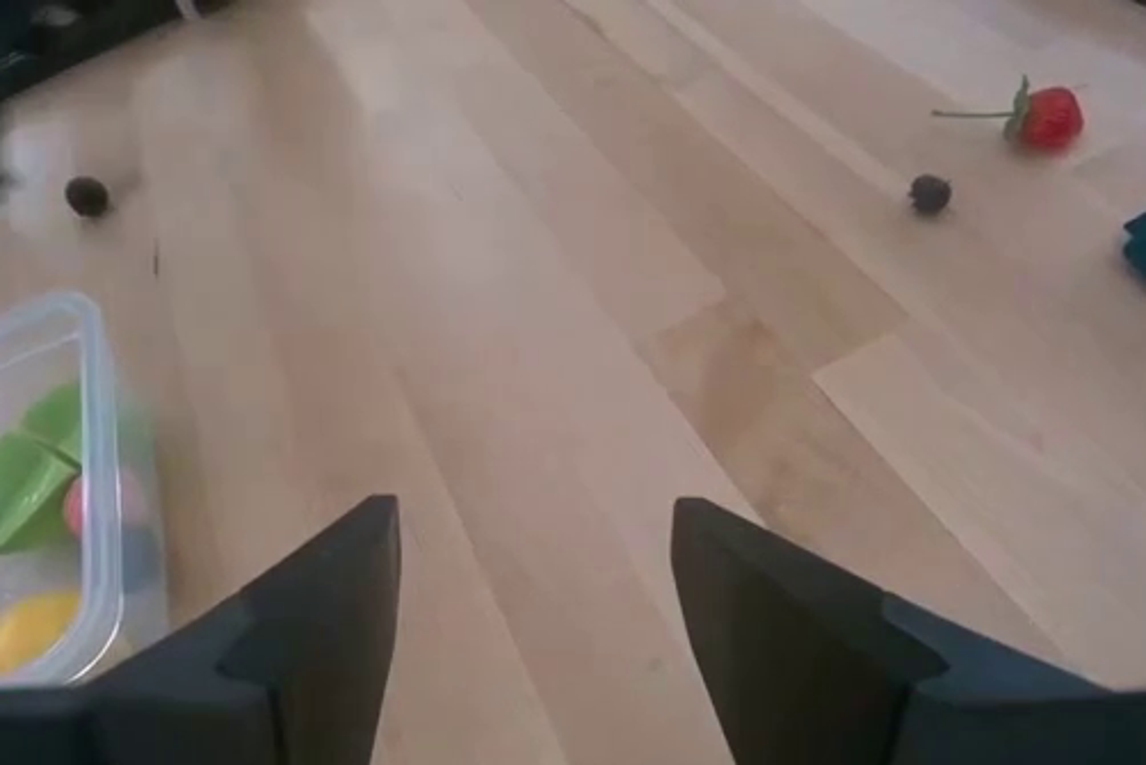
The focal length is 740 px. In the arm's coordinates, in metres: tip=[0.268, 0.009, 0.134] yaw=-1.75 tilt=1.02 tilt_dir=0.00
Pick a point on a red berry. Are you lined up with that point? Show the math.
Red berry: pixel (1048, 115)
Going straight down, the gripper lands at: (651, 746)
Error right in the picture ≈ 0.193 m
Error up in the picture ≈ 0.227 m
Picture right, in the arm's axes = (cos(yaw), sin(yaw)) = (cos(-1.75), sin(-1.75)) = (-0.178, -0.984)
Picture up, in the arm's axes = (-sin(yaw), cos(yaw)) = (0.984, -0.178)
Move = error right × picture right + error up × picture up = 0.193 × (-0.178, -0.984) + 0.227 × (0.984, -0.178) = (0.189, -0.230) m
Target = tip + move = (0.268, 0.009) + (0.189, -0.230) = (0.457, -0.221) m
Distance to move = √(0.189² + (-0.230)²) = 0.298 m
Lined up (within 0.02 m)? 0.298 ≥ 0.02, so no
